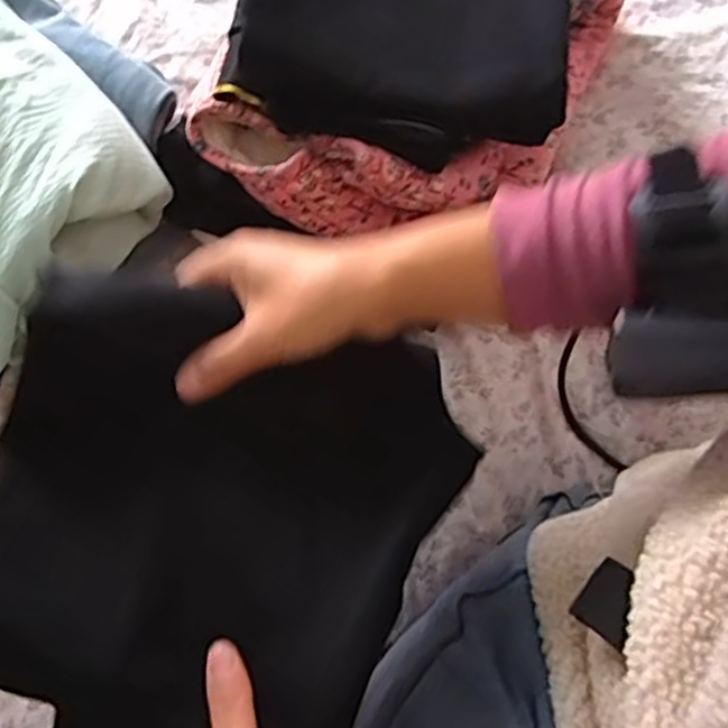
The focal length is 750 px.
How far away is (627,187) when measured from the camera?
338 mm

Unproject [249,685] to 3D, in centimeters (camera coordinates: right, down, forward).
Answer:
(-5.4, 14.6, 34.1)

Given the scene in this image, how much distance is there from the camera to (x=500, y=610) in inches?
16.42

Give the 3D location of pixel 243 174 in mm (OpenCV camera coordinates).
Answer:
(-75, -117, 446)

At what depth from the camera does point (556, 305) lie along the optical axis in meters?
0.352

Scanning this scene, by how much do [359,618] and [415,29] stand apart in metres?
0.332

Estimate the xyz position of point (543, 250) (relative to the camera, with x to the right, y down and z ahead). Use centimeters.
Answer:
(7.4, -5.0, 33.9)

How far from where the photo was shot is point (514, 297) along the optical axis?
35.3 centimetres

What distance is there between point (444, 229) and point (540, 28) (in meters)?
0.192

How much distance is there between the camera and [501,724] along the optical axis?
0.389 metres

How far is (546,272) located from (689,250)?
5.3cm

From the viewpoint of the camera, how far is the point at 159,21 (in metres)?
0.607

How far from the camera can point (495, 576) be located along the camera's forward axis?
1.463 feet

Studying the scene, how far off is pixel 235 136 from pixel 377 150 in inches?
3.98

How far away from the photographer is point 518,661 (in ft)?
1.312

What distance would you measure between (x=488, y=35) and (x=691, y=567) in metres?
0.313

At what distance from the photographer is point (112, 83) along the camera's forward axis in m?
0.483
